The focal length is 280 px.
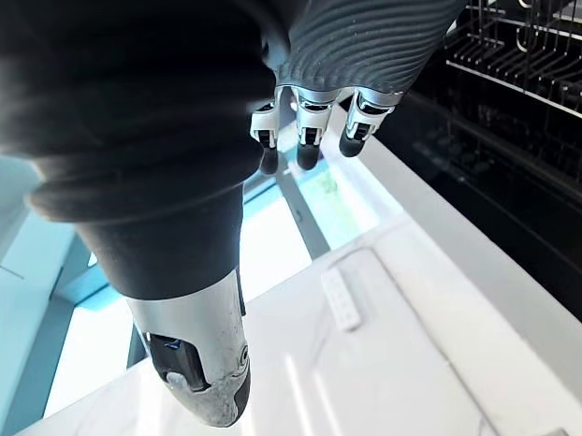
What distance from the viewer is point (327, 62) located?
0.293 feet

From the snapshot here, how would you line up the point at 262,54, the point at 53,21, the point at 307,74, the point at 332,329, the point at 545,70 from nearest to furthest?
the point at 53,21
the point at 262,54
the point at 307,74
the point at 545,70
the point at 332,329

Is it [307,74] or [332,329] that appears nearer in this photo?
[307,74]

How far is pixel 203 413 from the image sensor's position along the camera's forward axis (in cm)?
7.6

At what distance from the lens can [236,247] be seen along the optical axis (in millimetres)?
68

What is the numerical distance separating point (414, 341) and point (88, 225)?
726 mm

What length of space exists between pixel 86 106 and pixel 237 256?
42 millimetres

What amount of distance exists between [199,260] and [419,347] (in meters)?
0.705

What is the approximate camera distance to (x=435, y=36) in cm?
8.4

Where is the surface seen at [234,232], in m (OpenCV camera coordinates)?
(-0.013, 0.003, 0.066)

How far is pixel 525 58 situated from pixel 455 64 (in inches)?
4.32

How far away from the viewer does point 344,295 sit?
782mm

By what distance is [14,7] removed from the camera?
0.036m

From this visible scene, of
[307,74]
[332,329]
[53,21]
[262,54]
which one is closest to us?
[53,21]

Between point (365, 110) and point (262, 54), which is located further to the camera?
point (365, 110)

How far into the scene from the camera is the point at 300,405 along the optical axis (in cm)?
66.2

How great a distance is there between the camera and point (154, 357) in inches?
2.72

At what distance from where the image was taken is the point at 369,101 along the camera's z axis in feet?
0.410

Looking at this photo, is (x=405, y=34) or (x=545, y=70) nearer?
(x=405, y=34)

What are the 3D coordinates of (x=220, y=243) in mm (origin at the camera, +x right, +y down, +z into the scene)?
(-16, 6, 62)

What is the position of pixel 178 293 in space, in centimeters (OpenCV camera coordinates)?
(-2.5, 1.7, 6.1)

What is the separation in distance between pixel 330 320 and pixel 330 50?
2.467 ft

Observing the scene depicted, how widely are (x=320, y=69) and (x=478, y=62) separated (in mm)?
570
